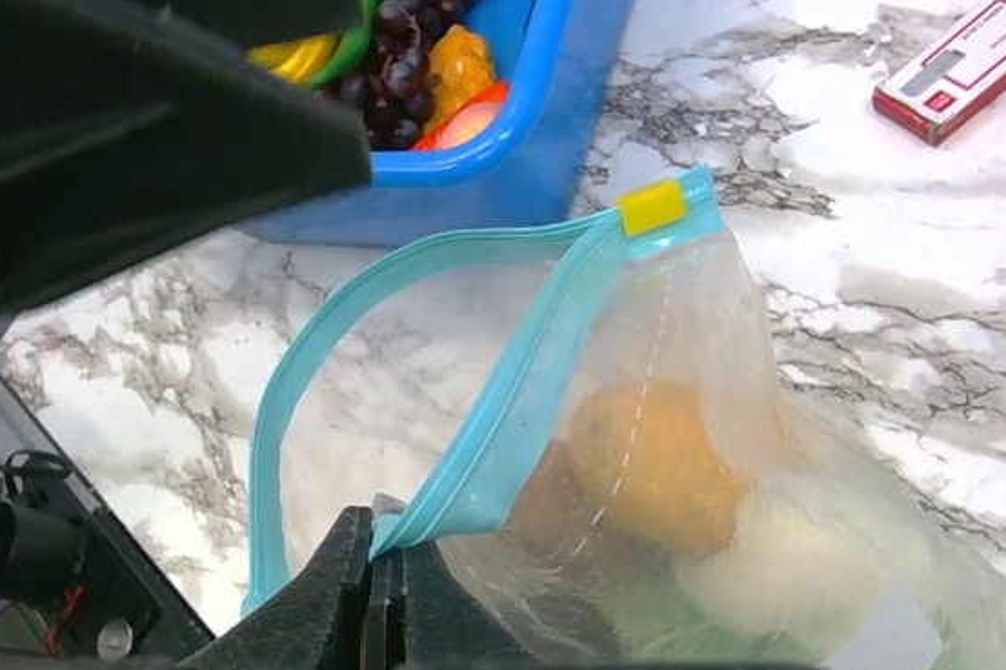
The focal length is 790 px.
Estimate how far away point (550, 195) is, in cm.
41.9
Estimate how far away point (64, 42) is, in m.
0.122
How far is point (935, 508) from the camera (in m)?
0.321
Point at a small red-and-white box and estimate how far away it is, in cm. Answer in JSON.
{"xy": [1005, 37], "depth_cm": 35.4}
